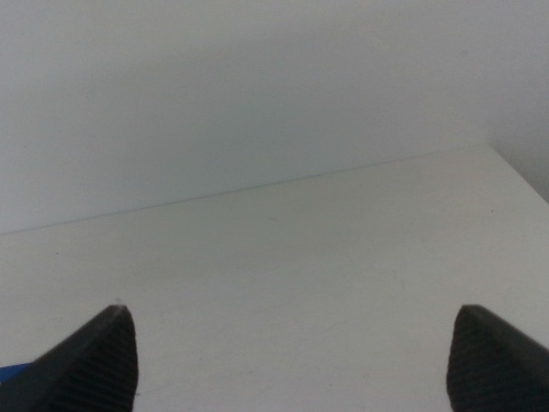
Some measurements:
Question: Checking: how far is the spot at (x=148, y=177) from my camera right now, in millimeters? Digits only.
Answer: 660

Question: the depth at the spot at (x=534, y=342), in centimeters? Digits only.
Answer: 9.6

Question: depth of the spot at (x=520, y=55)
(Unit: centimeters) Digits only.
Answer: 58.8

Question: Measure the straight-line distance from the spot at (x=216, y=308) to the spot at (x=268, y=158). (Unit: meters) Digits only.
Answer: 0.253

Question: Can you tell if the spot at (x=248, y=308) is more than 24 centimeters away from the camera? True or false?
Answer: True

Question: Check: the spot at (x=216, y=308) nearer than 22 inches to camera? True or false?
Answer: True

